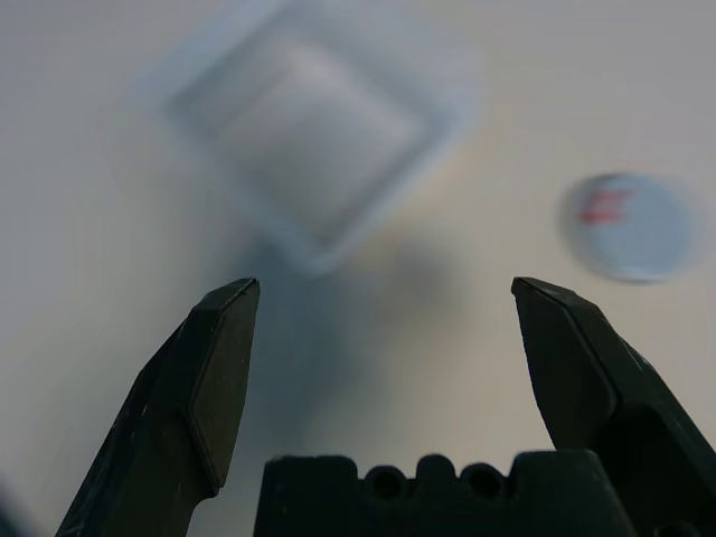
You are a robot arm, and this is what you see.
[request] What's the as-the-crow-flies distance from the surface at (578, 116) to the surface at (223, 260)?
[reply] 19 centimeters
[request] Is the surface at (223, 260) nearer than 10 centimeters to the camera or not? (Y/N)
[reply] N
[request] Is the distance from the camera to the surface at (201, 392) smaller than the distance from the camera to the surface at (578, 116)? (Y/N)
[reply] Y
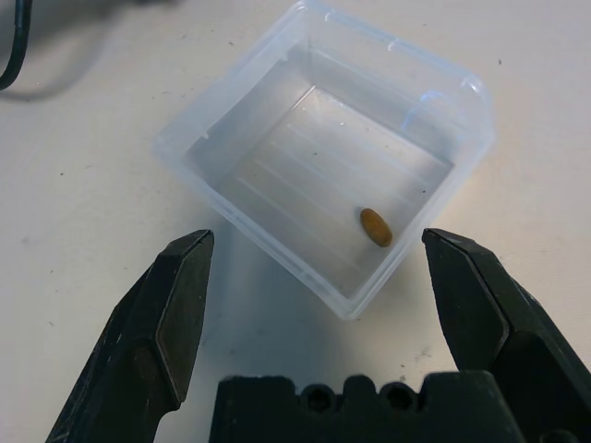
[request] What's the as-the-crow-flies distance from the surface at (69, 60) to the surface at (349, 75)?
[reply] 22 centimeters
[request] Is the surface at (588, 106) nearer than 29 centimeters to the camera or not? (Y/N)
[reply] Y
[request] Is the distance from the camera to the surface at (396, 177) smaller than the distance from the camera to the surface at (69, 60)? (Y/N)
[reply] Y
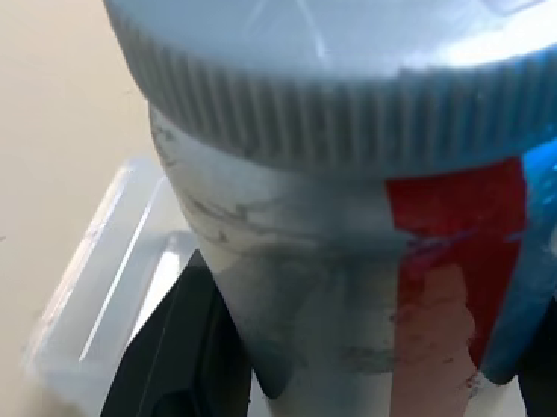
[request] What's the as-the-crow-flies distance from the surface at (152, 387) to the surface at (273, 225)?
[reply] 3 centimeters
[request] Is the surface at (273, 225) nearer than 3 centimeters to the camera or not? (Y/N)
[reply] N
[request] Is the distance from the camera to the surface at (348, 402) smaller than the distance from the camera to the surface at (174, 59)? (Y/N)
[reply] N
